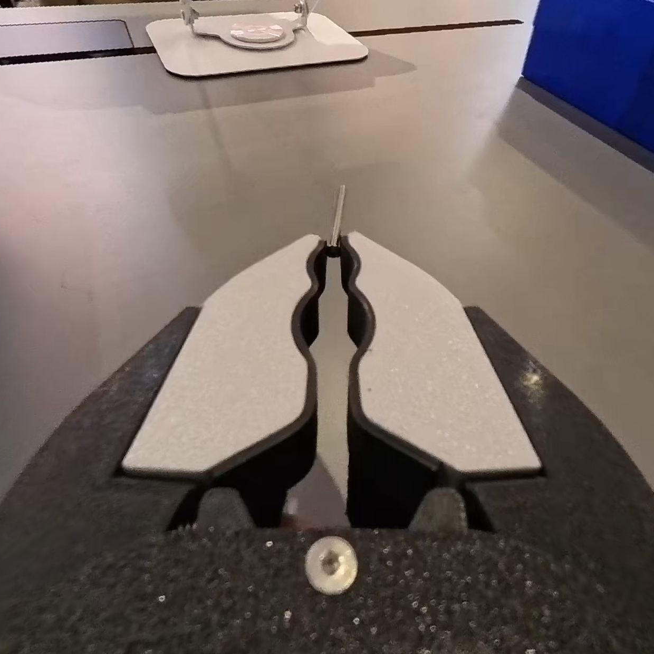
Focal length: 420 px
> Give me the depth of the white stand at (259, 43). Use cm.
Estimated at 43.1 centimetres.
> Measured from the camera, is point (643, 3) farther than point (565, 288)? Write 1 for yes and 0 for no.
1
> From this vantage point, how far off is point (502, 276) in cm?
Point (502, 276) sits about 25.3 centimetres away.
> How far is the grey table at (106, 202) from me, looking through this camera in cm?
Its depth is about 27.2 centimetres.
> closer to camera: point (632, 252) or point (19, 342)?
That would be point (19, 342).
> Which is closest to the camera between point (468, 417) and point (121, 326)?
Point (468, 417).
